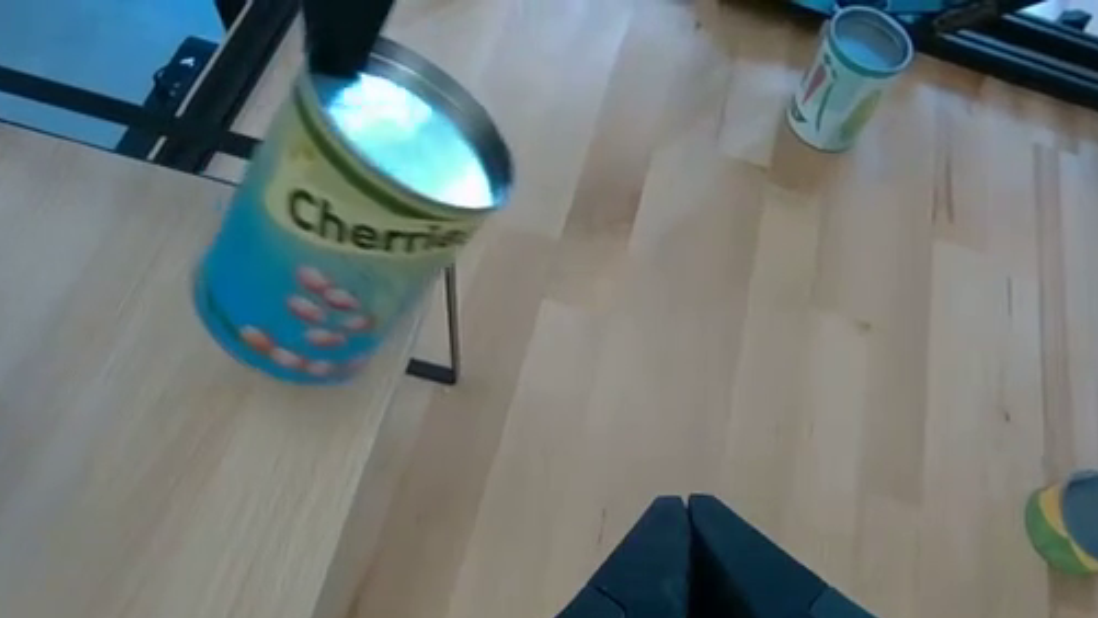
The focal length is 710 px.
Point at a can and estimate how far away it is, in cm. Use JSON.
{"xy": [380, 174], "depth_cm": 19.6}
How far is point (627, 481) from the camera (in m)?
0.447
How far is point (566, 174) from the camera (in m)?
0.528
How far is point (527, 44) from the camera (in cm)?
57.0
